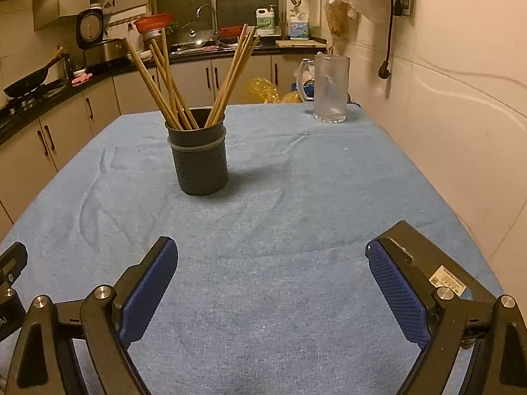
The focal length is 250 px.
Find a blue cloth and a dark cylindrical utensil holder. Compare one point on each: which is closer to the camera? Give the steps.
Blue cloth: at (274, 319), depth ≈ 19.2 cm
Dark cylindrical utensil holder: at (199, 150), depth ≈ 30.2 cm
Comparison: 19.2 < 30.2
Closer: blue cloth
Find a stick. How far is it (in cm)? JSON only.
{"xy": [144, 73], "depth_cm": 27.7}
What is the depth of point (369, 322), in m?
0.182
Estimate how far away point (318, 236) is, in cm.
27.7
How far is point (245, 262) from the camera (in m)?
0.248
